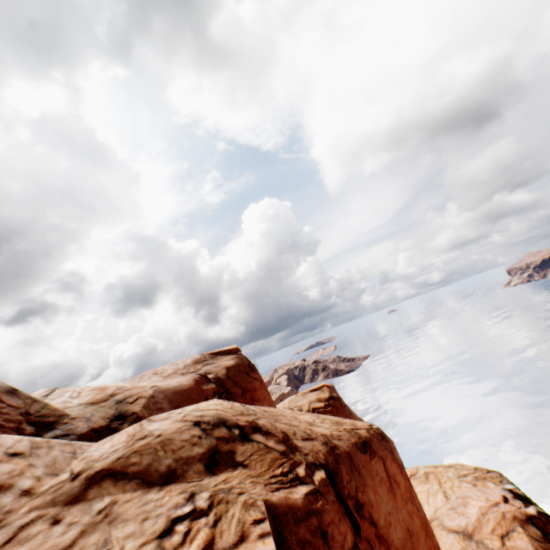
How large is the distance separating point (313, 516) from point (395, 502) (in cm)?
647

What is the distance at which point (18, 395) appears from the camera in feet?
31.8

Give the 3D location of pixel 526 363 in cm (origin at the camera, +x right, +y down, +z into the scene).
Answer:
(5993, 2100, 6556)

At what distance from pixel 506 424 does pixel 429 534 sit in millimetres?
50151

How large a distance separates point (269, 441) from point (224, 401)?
378 cm

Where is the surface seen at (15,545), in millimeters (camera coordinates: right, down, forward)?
(-4678, 4880, 4965)

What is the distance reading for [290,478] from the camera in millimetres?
7754

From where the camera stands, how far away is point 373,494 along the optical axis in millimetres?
9852

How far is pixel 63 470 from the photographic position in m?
7.12

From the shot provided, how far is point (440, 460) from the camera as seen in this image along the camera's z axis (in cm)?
4409

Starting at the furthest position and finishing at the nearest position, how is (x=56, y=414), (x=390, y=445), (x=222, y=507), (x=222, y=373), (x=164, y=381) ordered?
(x=222, y=373)
(x=164, y=381)
(x=390, y=445)
(x=56, y=414)
(x=222, y=507)

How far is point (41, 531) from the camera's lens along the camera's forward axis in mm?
5285

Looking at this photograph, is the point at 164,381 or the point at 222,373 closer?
the point at 164,381

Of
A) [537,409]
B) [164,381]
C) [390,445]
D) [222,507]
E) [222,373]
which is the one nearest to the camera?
[222,507]

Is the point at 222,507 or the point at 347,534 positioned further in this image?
the point at 347,534

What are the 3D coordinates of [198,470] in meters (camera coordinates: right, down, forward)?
(-2.04, 5.24, 7.38)

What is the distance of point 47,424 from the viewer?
934 cm

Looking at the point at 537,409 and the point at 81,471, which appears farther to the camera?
the point at 537,409

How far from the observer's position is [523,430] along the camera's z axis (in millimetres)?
43156

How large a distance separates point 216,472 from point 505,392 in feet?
235

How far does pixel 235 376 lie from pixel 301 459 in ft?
31.4

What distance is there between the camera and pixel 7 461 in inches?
265

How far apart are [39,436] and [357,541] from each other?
9990 mm
